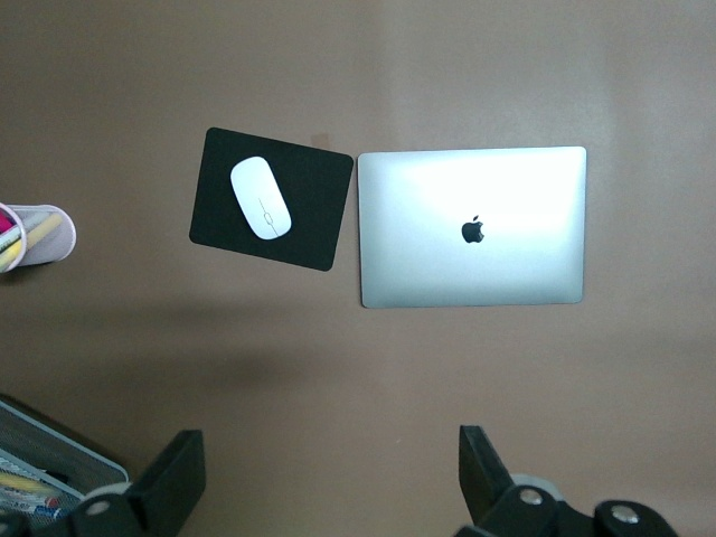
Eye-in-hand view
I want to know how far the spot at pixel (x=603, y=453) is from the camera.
621 mm from the camera.

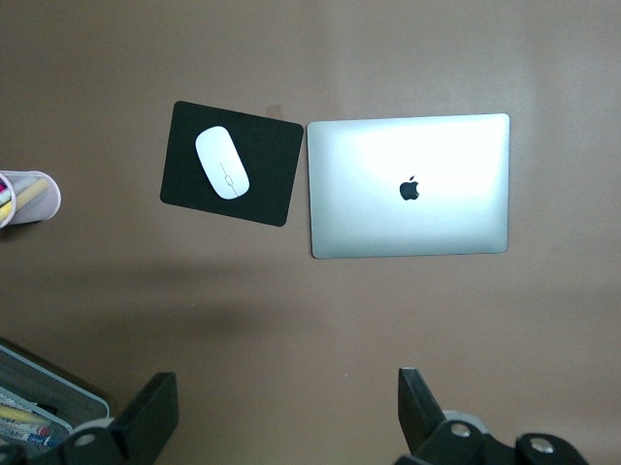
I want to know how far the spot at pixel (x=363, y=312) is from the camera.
609 mm from the camera.

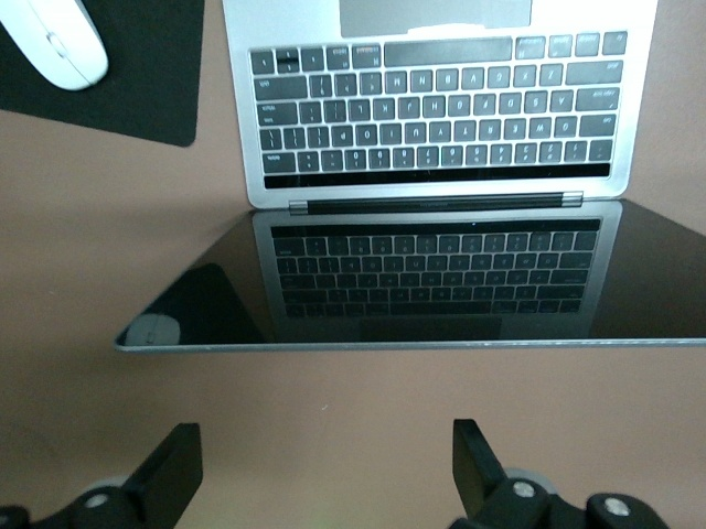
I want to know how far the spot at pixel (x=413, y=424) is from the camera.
423 mm from the camera.

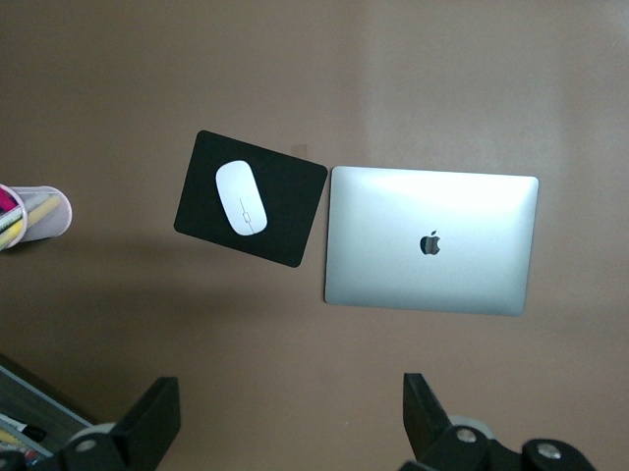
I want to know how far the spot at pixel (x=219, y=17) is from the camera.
554 mm from the camera.

